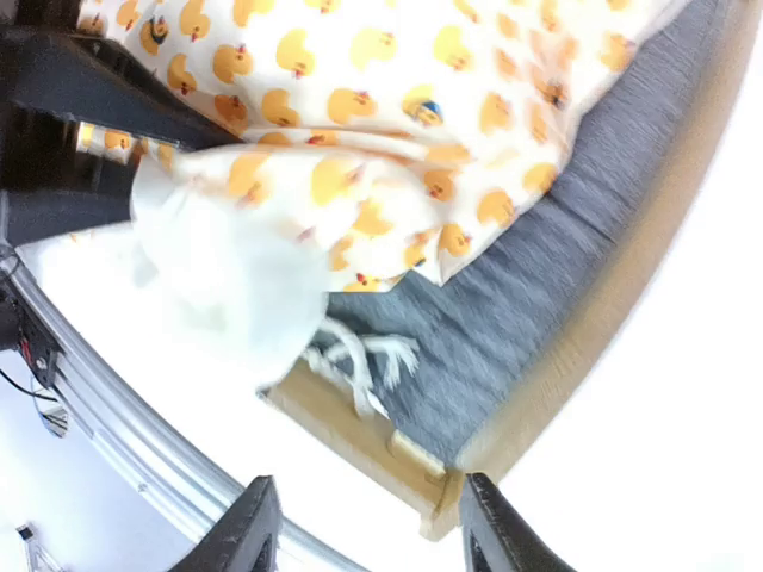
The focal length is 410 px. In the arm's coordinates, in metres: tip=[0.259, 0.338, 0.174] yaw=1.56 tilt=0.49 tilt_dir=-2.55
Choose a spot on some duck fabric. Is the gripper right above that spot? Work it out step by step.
Duck fabric: pixel (409, 125)
Going straight down, the gripper lands at: (431, 384)
Error right in the picture ≈ 0.003 m
Error up in the picture ≈ 0.100 m
Picture right, in the arm's axes = (cos(yaw), sin(yaw)) = (cos(1.56), sin(1.56)) = (0.011, 1.000)
Picture up, in the arm's axes = (-sin(yaw), cos(yaw)) = (-1.000, 0.011)
Move = error right × picture right + error up × picture up = 0.003 × (0.011, 1.000) + 0.100 × (-1.000, 0.011) = (-0.100, 0.004) m
New position = tip + move = (0.259, 0.338) + (-0.100, 0.004) = (0.159, 0.342) m
Length of the move = √((-0.100)² + 0.004²) = 0.100 m
Lined up (within 0.02 m)? 0.100 ≥ 0.02, so no
